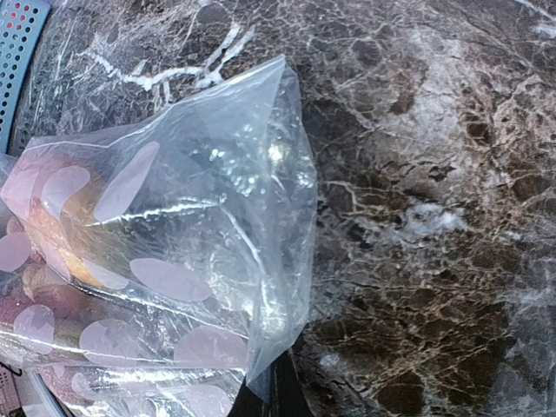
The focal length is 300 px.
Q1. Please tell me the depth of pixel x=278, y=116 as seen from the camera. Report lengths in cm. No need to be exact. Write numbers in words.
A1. nine centimetres

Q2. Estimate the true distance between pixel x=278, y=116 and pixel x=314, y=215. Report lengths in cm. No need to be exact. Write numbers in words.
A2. three centimetres

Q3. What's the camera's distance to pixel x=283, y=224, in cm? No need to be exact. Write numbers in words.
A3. nine centimetres

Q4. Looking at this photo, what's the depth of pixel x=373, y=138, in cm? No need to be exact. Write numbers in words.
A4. eight centimetres

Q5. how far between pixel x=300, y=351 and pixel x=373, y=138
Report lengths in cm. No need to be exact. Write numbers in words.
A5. seven centimetres

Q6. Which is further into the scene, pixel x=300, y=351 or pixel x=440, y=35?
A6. pixel x=300, y=351

